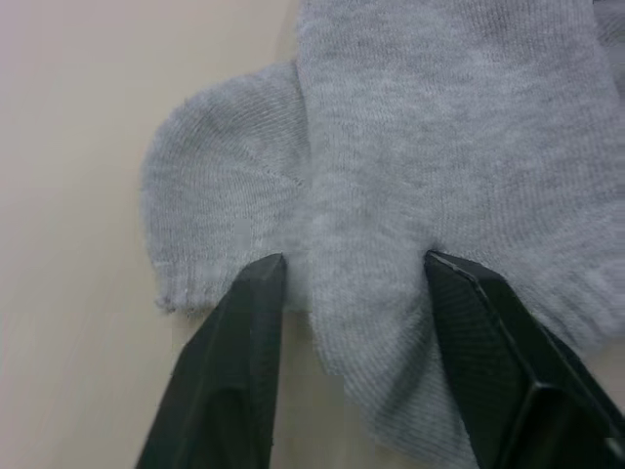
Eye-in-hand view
<question>Could you estimate how far the point at column 321, row 170 is from the camera? (Unit: cm) A rough figure will do. Answer in a sentence.</question>
<answer>The scene depth at the point at column 321, row 170 is 10 centimetres.</answer>
<question>Would the point at column 606, row 81 be more than 4.7 centimetres from the camera in this shot?</question>
<answer>yes</answer>
<question>Is the point at column 495, row 296 further back in the scene than the point at column 411, row 260?</question>
<answer>no</answer>
<question>Can you estimate how far the point at column 467, row 143 is from the point at column 495, row 296? (Unit: cm) A rough figure will do. Answer in a sentence.</question>
<answer>The distance separating the point at column 495, row 296 and the point at column 467, row 143 is roughly 5 centimetres.</answer>
